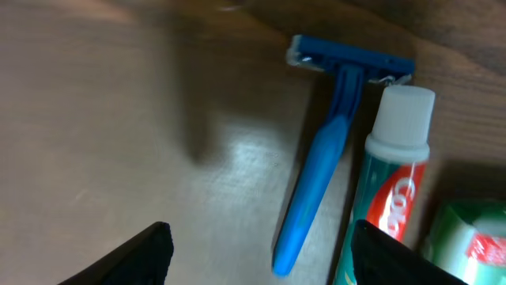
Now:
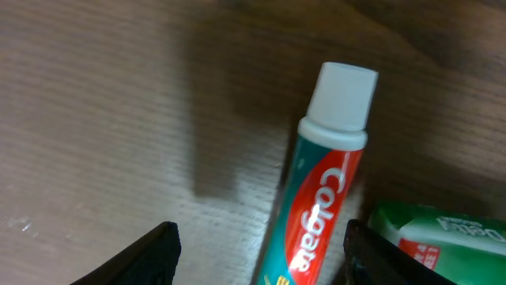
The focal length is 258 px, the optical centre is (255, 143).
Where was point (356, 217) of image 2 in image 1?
[420, 214]
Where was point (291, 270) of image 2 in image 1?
hidden
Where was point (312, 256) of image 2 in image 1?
hidden
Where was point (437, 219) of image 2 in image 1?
[503, 211]
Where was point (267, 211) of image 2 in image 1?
[338, 217]
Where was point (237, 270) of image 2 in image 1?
[311, 267]
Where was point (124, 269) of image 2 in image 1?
on the gripper
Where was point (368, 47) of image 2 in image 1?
[426, 67]
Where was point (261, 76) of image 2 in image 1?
[327, 102]
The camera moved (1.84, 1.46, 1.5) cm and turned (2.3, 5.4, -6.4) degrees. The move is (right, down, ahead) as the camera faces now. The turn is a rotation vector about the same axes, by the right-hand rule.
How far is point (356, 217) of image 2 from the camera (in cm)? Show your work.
In image 1: (420, 214)
Lens distortion: small
Corrected for the turn = (420, 214) rotated by (-2.3, -5.4, 6.4) degrees = (381, 237)
Parallax in x = 381 - 356 = 25 px
Pixels from centre = 381 - 255 = 126 px
Depth = (focal length × move right - pixels from centre × move ahead) / parallax = (258 × 1.84 - 126 × 1.5) / 25 = (474.72 - 189) / 25 = 285.72 / 25 = 11.4 cm
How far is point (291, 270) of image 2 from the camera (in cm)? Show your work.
In image 1: hidden, so can't triangulate
Depth ≈ 9.6 cm
